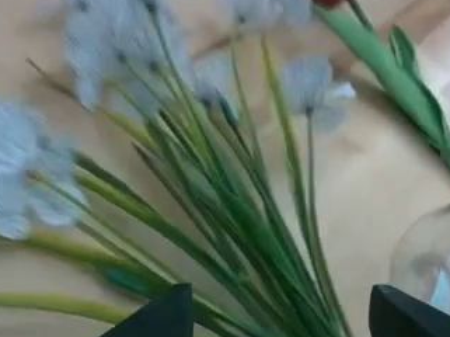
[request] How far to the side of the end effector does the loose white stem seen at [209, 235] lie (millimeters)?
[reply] left by 23
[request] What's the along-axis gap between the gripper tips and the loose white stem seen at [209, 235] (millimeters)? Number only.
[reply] 70
